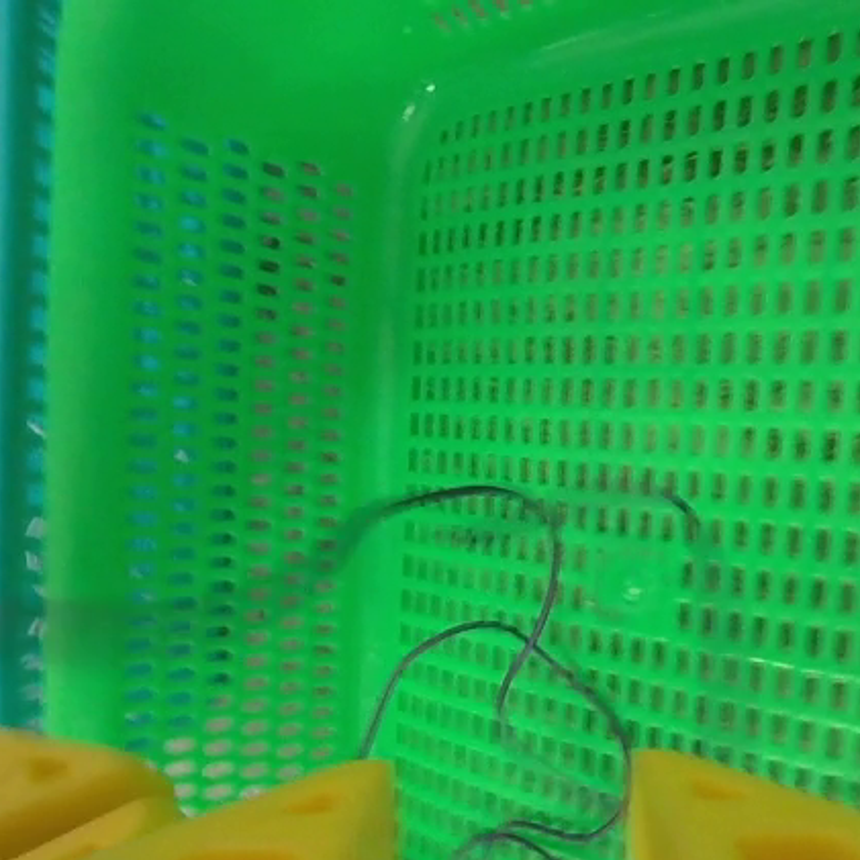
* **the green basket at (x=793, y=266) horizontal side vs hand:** Right
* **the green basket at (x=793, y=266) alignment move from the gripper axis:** 6.9 cm right, 3.9 cm up
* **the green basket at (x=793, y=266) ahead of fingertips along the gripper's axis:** 12.7 cm
